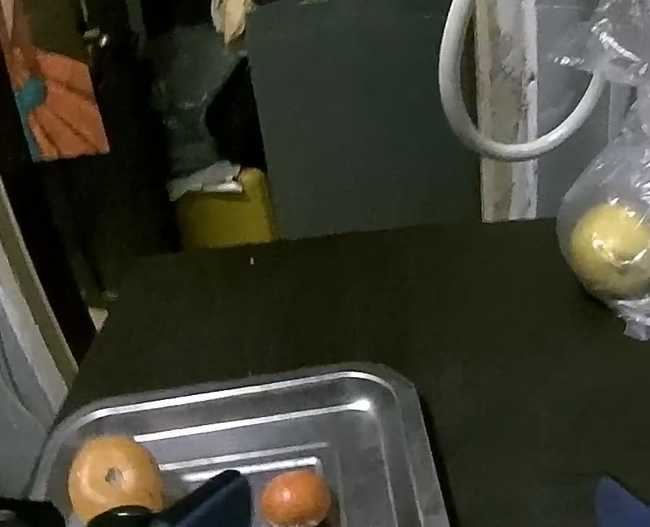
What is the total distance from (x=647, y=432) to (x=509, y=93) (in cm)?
49.6

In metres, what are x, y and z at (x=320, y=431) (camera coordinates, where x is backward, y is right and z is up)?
(-0.301, -0.003, -0.084)

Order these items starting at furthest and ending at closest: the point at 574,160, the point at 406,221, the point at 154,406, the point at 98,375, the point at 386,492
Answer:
1. the point at 406,221
2. the point at 574,160
3. the point at 98,375
4. the point at 154,406
5. the point at 386,492

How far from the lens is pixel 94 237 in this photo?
173.5 cm

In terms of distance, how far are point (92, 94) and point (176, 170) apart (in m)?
0.334

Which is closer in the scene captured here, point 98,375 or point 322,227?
point 98,375

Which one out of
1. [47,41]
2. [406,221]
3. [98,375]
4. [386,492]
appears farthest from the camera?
[47,41]

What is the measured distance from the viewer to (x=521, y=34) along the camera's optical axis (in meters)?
0.624

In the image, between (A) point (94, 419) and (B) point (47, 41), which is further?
(B) point (47, 41)

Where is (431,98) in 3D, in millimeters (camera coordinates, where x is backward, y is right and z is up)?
(-1055, 182, 298)

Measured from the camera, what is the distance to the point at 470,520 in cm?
24.2

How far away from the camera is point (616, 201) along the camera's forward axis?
0.333m

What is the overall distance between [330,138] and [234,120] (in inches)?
22.87

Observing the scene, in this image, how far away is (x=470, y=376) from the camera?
32.1 centimetres

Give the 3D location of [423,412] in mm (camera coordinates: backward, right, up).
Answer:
(-304, 50, -77)

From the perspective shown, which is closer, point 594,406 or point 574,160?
point 594,406

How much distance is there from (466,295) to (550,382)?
95mm

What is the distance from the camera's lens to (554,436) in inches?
10.75

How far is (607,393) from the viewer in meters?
0.289

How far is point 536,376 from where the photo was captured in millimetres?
310

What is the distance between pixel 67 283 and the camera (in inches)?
38.68

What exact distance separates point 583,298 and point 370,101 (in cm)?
77.3

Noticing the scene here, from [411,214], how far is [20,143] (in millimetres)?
722
